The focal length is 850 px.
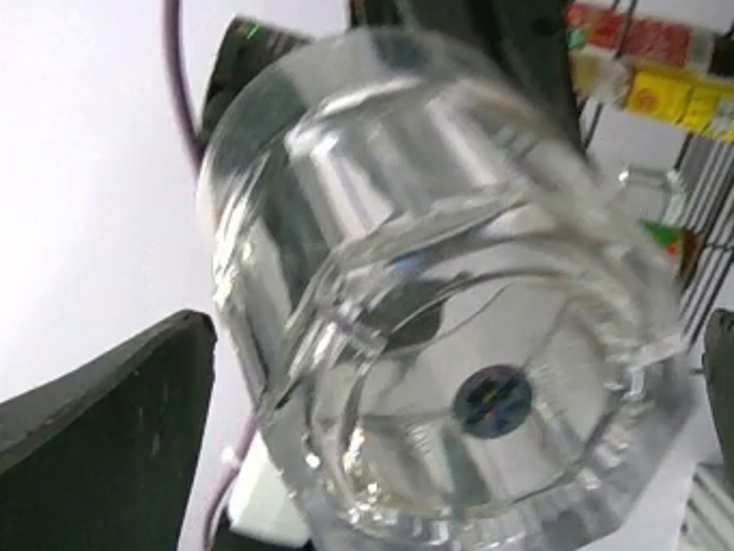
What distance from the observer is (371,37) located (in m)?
0.175

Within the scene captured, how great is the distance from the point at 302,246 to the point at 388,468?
0.038 metres

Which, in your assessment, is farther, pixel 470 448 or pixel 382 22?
pixel 382 22

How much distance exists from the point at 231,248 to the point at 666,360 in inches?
3.06

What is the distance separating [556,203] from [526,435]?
39mm

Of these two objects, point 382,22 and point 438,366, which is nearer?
point 438,366

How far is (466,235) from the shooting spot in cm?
12.3

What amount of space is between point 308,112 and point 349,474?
0.212 feet

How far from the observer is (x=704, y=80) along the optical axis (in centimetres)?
56.3

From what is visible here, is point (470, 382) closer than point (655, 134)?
Yes

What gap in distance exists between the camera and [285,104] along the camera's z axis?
6.43 inches

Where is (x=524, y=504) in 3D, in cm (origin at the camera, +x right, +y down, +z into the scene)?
(2.6, 3.8, 14.1)

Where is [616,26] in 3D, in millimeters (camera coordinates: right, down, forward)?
(192, -191, 621)

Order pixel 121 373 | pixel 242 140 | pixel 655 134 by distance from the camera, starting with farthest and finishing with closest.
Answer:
pixel 655 134
pixel 242 140
pixel 121 373

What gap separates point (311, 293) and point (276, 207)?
24 mm

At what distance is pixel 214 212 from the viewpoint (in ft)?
0.548

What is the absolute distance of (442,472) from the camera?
13.8cm

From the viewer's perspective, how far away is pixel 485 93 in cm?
15.6

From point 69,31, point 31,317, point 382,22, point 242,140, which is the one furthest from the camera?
point 31,317

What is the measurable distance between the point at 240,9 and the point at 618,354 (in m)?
0.818

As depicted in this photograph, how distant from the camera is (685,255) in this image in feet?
2.105

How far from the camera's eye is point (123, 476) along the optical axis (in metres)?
0.114

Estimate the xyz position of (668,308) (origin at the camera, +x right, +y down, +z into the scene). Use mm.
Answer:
(47, 5, 129)
